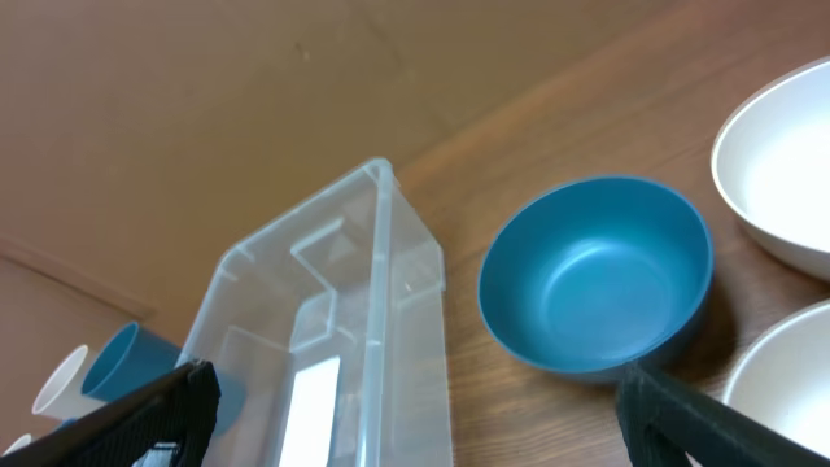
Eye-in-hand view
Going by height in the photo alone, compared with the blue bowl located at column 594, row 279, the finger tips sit lower.
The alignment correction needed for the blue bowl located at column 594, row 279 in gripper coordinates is 15 centimeters to the right and 11 centimeters down.
